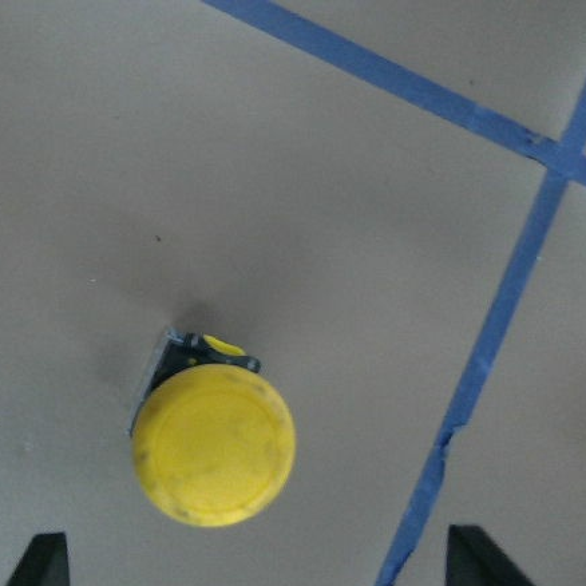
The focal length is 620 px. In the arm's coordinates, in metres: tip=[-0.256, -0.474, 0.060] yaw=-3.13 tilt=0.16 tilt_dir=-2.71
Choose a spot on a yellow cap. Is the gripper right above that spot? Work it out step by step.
Yellow cap: at (214, 447)
Going straight down, the gripper lands at: (215, 474)
Offset right in the picture ≈ -0.011 m
Offset up in the picture ≈ 0.028 m
Picture right, in the arm's axes = (cos(yaw), sin(yaw)) = (cos(-3.13), sin(-3.13)) = (-1.000, -0.012)
Picture up, in the arm's axes = (-sin(yaw), cos(yaw)) = (0.012, -1.000)
Move = offset right × picture right + offset up × picture up = -0.011 × (-1.000, -0.012) + 0.028 × (0.012, -1.000) = (0.011, -0.028) m
Target = tip + move = (-0.256, -0.474) + (0.011, -0.028) = (-0.245, -0.502) m
Length of the move = √(0.011² + (-0.028)²) = 0.030 m
Lined up (within 0.02 m)? 0.030 ≥ 0.02, so no
